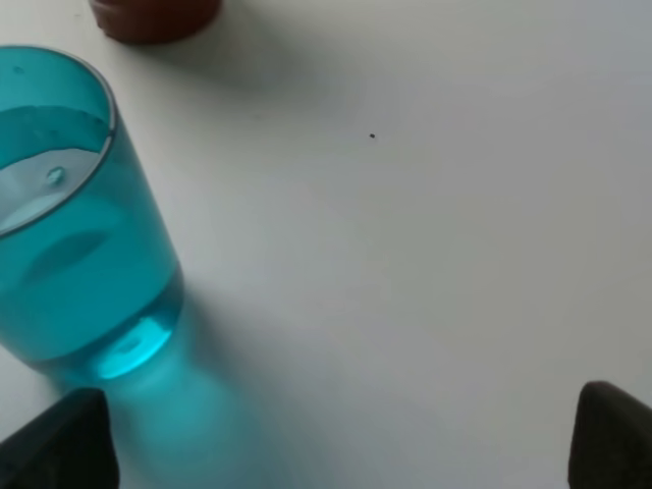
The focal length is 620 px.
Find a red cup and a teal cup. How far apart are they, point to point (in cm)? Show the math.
Red cup: at (154, 16), depth: about 30.6 cm
Teal cup: at (72, 224), depth: about 15.2 cm
Gap in the image plane: about 10.9 cm
Depth gap = 30.6 - 15.2 = 15.4 cm
Total distance = sqrt(gap in the image plane^2 + depth gap^2) = sqrt(10.9^2 + 15.4^2) = 18.9 cm
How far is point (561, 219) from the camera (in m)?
0.257
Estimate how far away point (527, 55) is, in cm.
30.8
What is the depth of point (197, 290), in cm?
24.3
